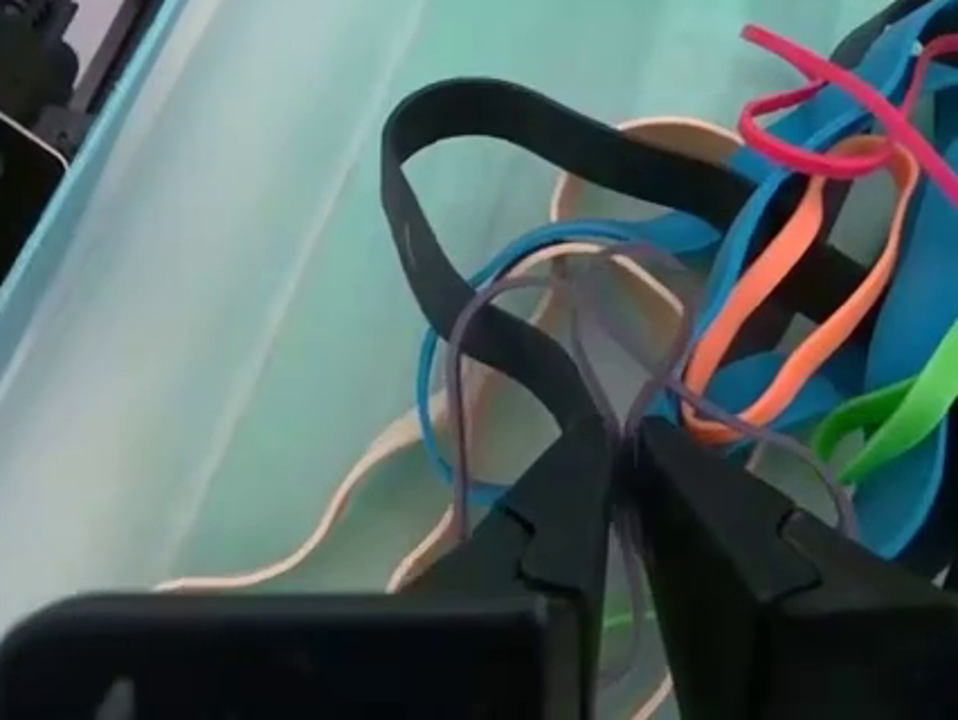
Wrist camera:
**my fingertips and the bin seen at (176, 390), less than 85 millimeters apart? (yes/no)**
no

